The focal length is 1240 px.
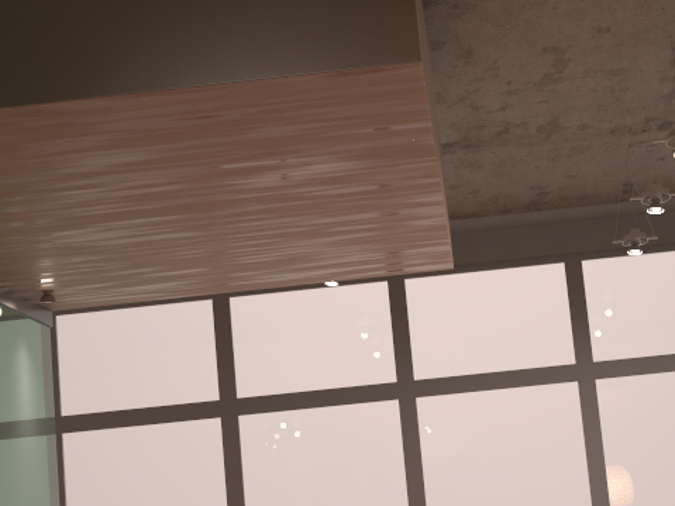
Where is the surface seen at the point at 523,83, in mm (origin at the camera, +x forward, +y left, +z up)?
(5143, -767, 692)

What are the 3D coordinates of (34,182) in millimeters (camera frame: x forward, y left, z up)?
(3387, 795, 181)

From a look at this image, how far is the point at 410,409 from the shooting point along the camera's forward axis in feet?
22.9

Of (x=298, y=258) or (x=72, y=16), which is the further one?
(x=298, y=258)

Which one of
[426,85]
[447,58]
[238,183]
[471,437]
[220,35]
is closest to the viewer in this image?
[220,35]

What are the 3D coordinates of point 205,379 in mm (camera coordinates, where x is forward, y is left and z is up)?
(7173, 756, -730)

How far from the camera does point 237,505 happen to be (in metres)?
6.98

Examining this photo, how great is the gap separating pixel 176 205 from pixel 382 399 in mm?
3532

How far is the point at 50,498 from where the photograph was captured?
472 cm

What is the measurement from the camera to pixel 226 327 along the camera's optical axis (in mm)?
7221

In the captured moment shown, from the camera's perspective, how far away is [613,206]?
7.11m

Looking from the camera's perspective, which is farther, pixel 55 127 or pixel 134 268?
pixel 134 268

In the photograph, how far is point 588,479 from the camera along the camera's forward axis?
267 inches

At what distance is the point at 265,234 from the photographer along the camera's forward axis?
410 centimetres

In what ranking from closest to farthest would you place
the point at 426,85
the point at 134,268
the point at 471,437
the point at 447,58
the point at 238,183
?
the point at 426,85 < the point at 238,183 < the point at 134,268 < the point at 447,58 < the point at 471,437

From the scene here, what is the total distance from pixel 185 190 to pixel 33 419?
1518mm

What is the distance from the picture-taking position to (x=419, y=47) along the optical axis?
9.07 ft

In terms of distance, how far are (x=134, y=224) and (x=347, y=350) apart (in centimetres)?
338

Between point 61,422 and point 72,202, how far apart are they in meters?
3.89

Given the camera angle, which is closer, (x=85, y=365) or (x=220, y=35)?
(x=220, y=35)

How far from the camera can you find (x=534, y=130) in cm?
573

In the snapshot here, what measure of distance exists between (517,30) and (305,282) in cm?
124

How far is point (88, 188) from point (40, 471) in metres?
1.60
